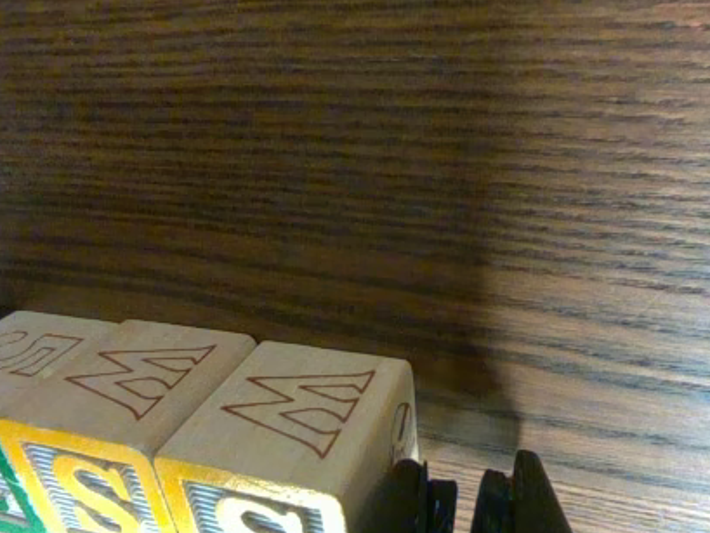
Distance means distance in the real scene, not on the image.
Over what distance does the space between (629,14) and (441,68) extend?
0.077ft

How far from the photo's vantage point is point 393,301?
0.09 meters

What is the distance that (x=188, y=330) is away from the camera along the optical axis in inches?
4.44

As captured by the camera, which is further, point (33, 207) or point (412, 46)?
point (33, 207)

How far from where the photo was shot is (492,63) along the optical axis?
0.07 m

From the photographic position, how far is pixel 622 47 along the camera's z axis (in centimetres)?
6.4

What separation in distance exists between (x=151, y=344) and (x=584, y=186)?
82 millimetres

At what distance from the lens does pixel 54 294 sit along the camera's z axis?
0.12 metres

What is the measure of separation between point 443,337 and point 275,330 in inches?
1.27

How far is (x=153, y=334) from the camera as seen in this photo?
11.3 centimetres

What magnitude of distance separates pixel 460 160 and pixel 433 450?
5.6 cm

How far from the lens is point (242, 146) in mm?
91

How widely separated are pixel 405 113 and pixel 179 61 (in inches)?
1.41

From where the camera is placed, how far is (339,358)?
100 mm

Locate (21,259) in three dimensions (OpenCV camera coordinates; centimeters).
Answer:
(-6.7, -0.1, 12.4)

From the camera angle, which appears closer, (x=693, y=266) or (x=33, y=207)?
(x=693, y=266)

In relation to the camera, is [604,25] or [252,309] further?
[252,309]

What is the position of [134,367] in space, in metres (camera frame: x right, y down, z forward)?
(-0.038, 0.018, 0.104)

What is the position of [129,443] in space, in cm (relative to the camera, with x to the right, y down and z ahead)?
(-3.2, 2.6, 8.6)

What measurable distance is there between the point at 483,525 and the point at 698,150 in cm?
6.1

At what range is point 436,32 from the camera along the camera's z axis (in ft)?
0.24
